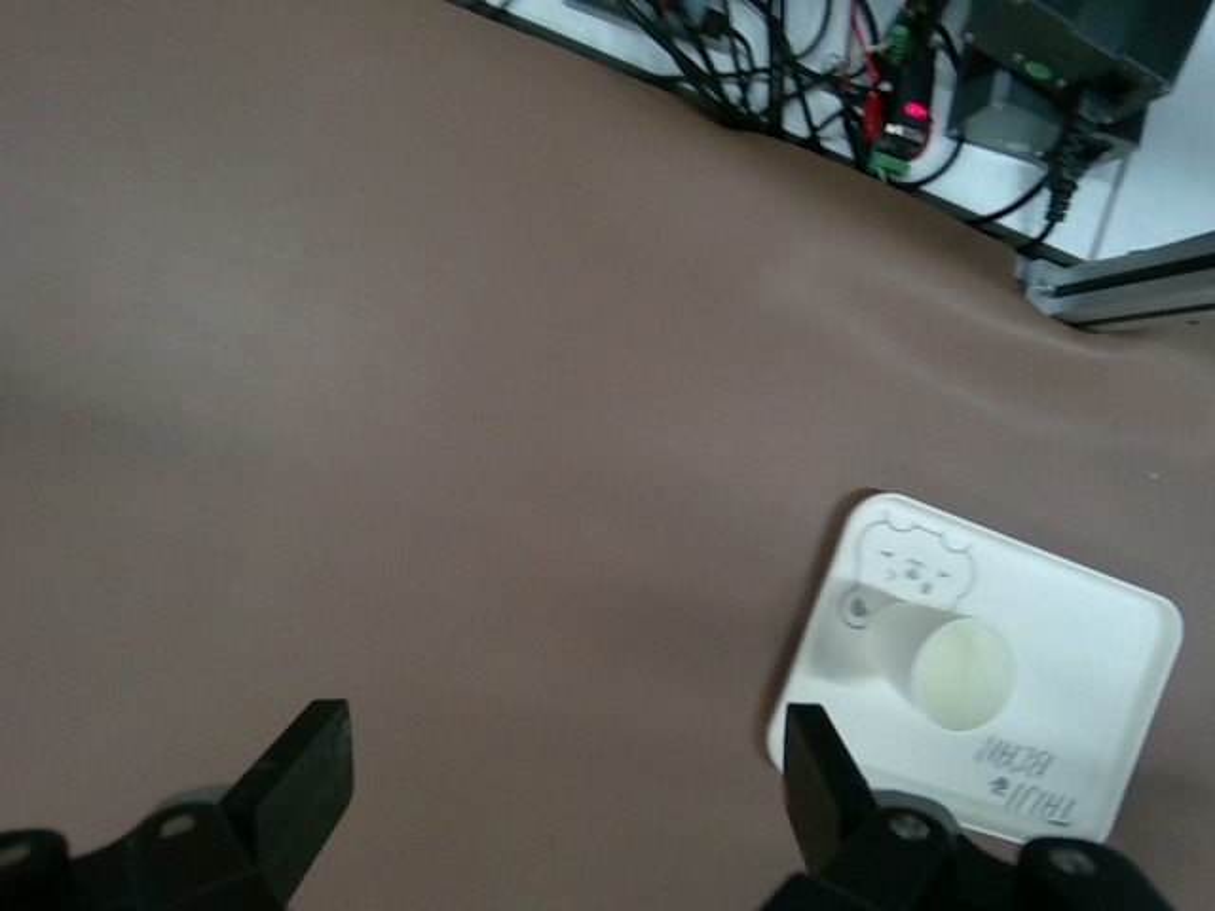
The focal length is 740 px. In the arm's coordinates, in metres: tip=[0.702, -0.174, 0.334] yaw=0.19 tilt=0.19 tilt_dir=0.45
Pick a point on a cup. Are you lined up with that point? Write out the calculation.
Cup: at (952, 663)
Where the gripper would land: (508, 537)
Offset right in the picture ~ 0.271 m
Offset up in the picture ~ -0.080 m
Picture right, in the arm's axes = (cos(yaw), sin(yaw)) = (cos(0.19), sin(0.19)) = (0.982, 0.189)
Picture up, in the arm's axes = (-sin(yaw), cos(yaw)) = (-0.189, 0.982)
Move = offset right * picture right + offset up * picture up = 0.271 * (0.982, 0.189) + (-0.080) * (-0.189, 0.982) = (0.281, -0.027) m
New position = tip + move = (0.702, -0.174) + (0.281, -0.027) = (0.983, -0.201) m
Distance to move = sqrt(0.281**2 + (-0.027)**2) = 0.282 m
Lined up (within 0.02 m)? 0.282 >= 0.02, so no
